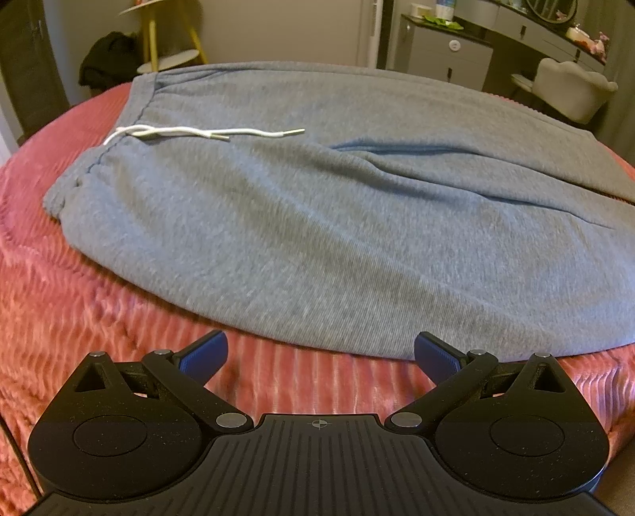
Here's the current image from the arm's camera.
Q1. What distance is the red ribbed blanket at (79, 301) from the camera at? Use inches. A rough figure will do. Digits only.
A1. 8

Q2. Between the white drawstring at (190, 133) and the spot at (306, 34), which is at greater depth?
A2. spot at (306, 34)

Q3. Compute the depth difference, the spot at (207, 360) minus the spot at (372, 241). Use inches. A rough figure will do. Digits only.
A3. -5

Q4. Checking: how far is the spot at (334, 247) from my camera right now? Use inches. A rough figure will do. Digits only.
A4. 8

